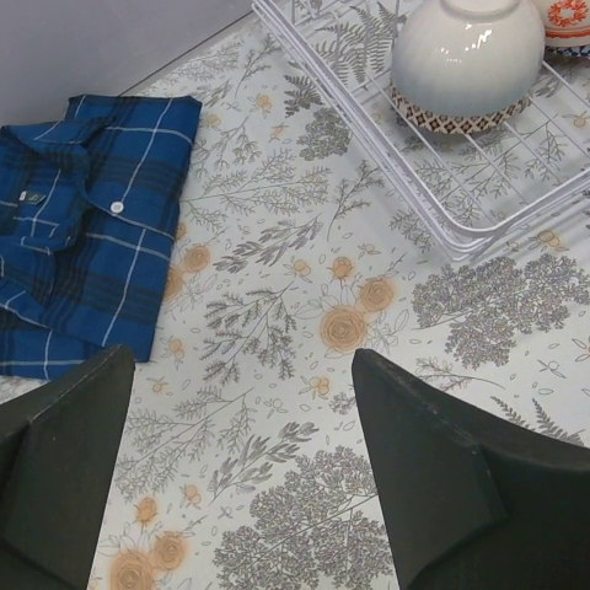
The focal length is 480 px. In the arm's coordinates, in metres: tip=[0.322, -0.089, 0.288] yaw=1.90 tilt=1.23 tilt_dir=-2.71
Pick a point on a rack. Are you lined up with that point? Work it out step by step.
Rack: at (481, 187)
Spot straight below the gripper: (336, 427)
Offset right in the image: about 0.136 m
Offset up in the image: about 0.198 m
Image right, in the arm's axes = (cos(yaw), sin(yaw)) = (cos(1.90), sin(1.90)) = (-0.323, 0.946)
Image up, in the arm's axes = (-sin(yaw), cos(yaw)) = (-0.946, -0.323)
Move = offset right * image right + offset up * image up = 0.136 * (-0.323, 0.946) + 0.198 * (-0.946, -0.323) = (-0.231, 0.065) m
Goal = tip + move = (0.322, -0.089) + (-0.231, 0.065) = (0.091, -0.024) m
Length of the move = sqrt((-0.231)^2 + 0.065^2) = 0.240 m
Lined up (within 0.02 m)? 0.240 >= 0.02, so no
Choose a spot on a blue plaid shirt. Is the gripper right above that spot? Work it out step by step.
Blue plaid shirt: at (74, 214)
Spot straight below the gripper: (336, 427)
Offset right in the image: about -0.249 m
Offset up in the image: about 0.213 m
Image right, in the arm's axes = (cos(yaw), sin(yaw)) = (cos(1.90), sin(1.90)) = (-0.323, 0.946)
Image up, in the arm's axes = (-sin(yaw), cos(yaw)) = (-0.946, -0.323)
Move = offset right * image right + offset up * image up = -0.249 * (-0.323, 0.946) + 0.213 * (-0.946, -0.323) = (-0.121, -0.304) m
Goal = tip + move = (0.322, -0.089) + (-0.121, -0.304) = (0.201, -0.393) m
Length of the move = sqrt((-0.121)^2 + (-0.304)^2) = 0.327 m
Lined up (within 0.02 m)? 0.327 >= 0.02, so no
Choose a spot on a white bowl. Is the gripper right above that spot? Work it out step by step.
White bowl: at (467, 55)
Spot straight below the gripper: (336, 427)
Offset right in the image: about 0.123 m
Offset up in the image: about 0.258 m
Image right, in the arm's axes = (cos(yaw), sin(yaw)) = (cos(1.90), sin(1.90)) = (-0.323, 0.946)
Image up, in the arm's axes = (-sin(yaw), cos(yaw)) = (-0.946, -0.323)
Move = offset right * image right + offset up * image up = 0.123 * (-0.323, 0.946) + 0.258 * (-0.946, -0.323) = (-0.284, 0.033) m
Goal = tip + move = (0.322, -0.089) + (-0.284, 0.033) = (0.038, -0.056) m
Length of the move = sqrt((-0.284)^2 + 0.033^2) = 0.286 m
Lined up (within 0.02 m)? 0.286 >= 0.02, so no
